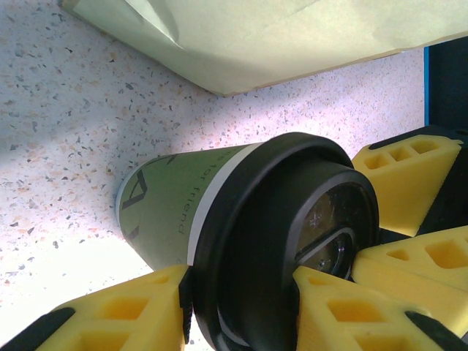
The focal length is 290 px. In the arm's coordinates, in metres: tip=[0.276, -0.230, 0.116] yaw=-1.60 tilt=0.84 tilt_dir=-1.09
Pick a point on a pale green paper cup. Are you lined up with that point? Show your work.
Pale green paper cup: pixel (171, 208)
Spot straight below the gripper: (237, 279)
Offset right in the picture ≈ -0.006 m
Offset up in the picture ≈ 0.019 m
Picture right, in the arm's axes = (cos(yaw), sin(yaw)) = (cos(-1.60), sin(-1.60)) = (-0.029, -1.000)
Picture up, in the arm's axes = (-sin(yaw), cos(yaw)) = (1.000, -0.029)
Move = offset right * picture right + offset up * picture up = -0.006 * (-0.029, -1.000) + 0.019 * (1.000, -0.029) = (0.019, 0.005) m
Goal = tip + move = (0.276, -0.230) + (0.019, 0.005) = (0.295, -0.225) m
Distance to move = sqrt(0.019^2 + 0.005^2) = 0.01965 m
Lined up (within 0.02 m)? 0.01965 < 0.02, so yes
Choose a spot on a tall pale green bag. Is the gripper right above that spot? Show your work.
Tall pale green bag: pixel (278, 36)
Spot straight below the gripper: (237, 279)
Offset right in the picture ≈ 0.039 m
Offset up in the picture ≈ 0.090 m
Picture right, in the arm's axes = (cos(yaw), sin(yaw)) = (cos(-1.60), sin(-1.60)) = (-0.029, -1.000)
Picture up, in the arm's axes = (-sin(yaw), cos(yaw)) = (1.000, -0.029)
Move = offset right * picture right + offset up * picture up = 0.039 * (-0.029, -1.000) + 0.090 * (1.000, -0.029) = (0.089, -0.042) m
Goal = tip + move = (0.276, -0.230) + (0.089, -0.042) = (0.365, -0.272) m
Distance to move = sqrt(0.089^2 + (-0.042)^2) = 0.098 m
Lined up (within 0.02 m)? 0.098 >= 0.02, so no
